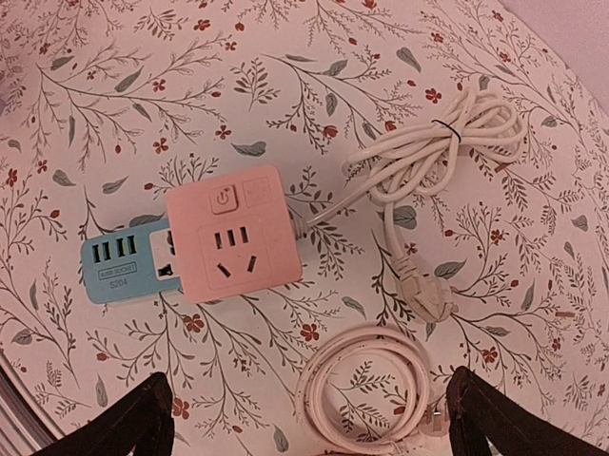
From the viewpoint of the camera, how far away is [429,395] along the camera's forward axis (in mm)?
231

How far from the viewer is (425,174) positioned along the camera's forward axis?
258mm

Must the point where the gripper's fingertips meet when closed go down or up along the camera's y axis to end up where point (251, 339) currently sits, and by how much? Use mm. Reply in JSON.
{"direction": "down", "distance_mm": 32}

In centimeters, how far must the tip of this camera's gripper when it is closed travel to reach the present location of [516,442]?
6.3

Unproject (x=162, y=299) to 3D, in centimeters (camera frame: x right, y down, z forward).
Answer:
(-11.1, 5.7, 23.0)

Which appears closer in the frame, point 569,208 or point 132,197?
point 132,197

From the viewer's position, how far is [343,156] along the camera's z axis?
257 mm

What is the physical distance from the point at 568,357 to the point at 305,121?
0.36m

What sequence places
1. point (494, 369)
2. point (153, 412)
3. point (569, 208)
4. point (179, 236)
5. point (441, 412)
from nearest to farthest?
point (153, 412)
point (179, 236)
point (441, 412)
point (494, 369)
point (569, 208)

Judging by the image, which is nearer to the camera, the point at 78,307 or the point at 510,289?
the point at 78,307

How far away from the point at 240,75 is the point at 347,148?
11.6cm

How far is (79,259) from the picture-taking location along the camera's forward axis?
22.8 centimetres

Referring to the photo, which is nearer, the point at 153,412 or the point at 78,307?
the point at 153,412

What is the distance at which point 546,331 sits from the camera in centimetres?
24.7

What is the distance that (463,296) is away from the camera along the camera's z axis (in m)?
0.25

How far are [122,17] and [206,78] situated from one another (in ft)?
0.49

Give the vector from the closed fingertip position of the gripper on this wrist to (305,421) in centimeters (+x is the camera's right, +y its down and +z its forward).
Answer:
(-0.1, 9.6, 12.5)

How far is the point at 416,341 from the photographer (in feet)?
0.78

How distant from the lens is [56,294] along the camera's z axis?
22.2 centimetres

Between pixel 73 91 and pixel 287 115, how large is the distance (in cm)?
22.4

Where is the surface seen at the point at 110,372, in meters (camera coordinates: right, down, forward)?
(-0.161, 0.121, 0.216)

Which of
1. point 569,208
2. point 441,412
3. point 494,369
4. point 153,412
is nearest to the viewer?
point 153,412

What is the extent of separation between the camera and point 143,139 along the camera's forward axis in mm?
248

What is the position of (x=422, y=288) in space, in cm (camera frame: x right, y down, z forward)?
(8.2, 4.4, 21.7)

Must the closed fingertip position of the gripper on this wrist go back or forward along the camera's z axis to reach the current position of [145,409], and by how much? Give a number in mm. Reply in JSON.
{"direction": "back", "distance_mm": 19}

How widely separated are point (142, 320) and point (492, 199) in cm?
31.6

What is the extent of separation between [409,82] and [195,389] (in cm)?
32.3
